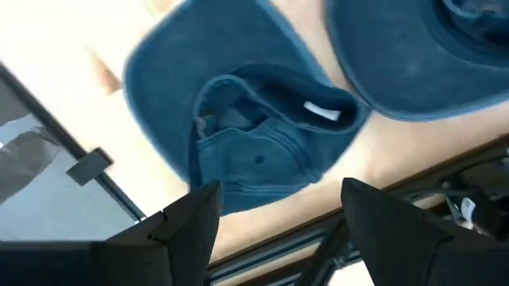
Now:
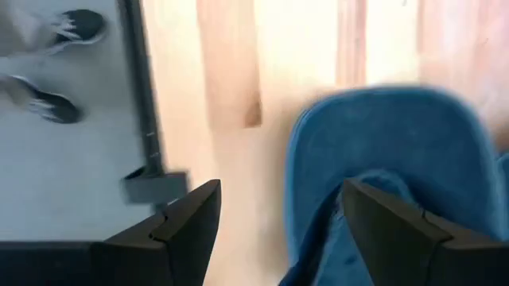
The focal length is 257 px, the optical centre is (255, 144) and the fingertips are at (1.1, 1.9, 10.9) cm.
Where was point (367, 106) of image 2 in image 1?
[184, 23]
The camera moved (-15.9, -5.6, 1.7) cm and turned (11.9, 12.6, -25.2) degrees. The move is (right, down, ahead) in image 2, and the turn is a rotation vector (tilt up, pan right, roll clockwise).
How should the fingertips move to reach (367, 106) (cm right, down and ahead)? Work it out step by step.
Same point in image 1: (184, 23)
Lens distortion: small
With the camera's turn undone = (184, 23) rotated by (-11.9, -12.6, 25.2) degrees = (177, 47)
Shift in x = 177 - 367 = -190 px
Pixels from centre = 177 - 255 = -78 px
Depth = (focal length × move right - pixels from centre × move ahead) / shift = (257 × (-15.9) - (-78) × 1.7) / (-190) = (-4086.3 - (-132.6)) / (-190) = -3953.7 / (-190) = 20.8 cm
Right of the camera = (x - centre x) × depth / focal length = (367 - 255) × 20.8 / 257 = 9.1 cm
Down from the camera = (y - centre y) × depth / focal length = (106 - 144) × 20.8 / 257 = -3.1 cm
Offset = (right, down, depth) - fingertips = (9.1, -3.1, 20.8) - (1.1, 1.9, 10.9) = (8.0, -5.0, 9.9) cm
If I closed now, would that point be between the fingertips? no
